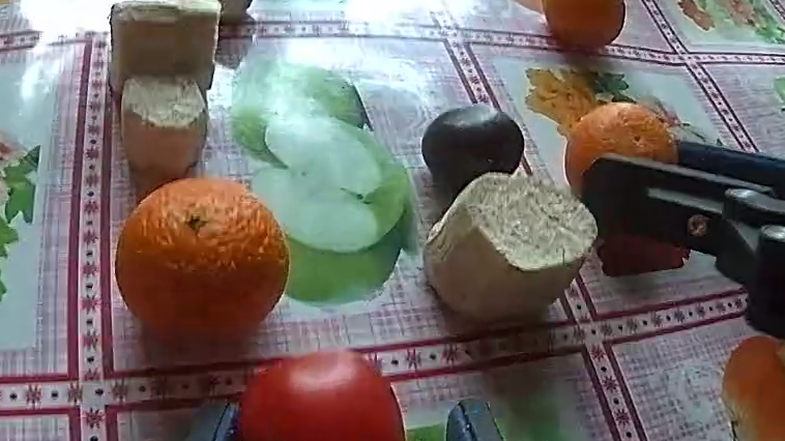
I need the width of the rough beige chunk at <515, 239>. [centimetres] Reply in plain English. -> Edge to edge, the rough beige chunk at <515, 239> spans 3.3 cm.
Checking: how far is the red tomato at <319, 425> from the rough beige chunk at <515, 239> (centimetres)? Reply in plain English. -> Going straight from the red tomato at <319, 425> to the rough beige chunk at <515, 239> covers 6.2 cm.
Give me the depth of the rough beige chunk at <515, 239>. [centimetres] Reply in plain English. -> By my estimate, the rough beige chunk at <515, 239> is 13.8 cm from the camera.
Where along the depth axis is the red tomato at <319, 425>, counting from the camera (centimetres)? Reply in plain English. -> Relative to the camera, the red tomato at <319, 425> sits at a depth of 10.7 cm.
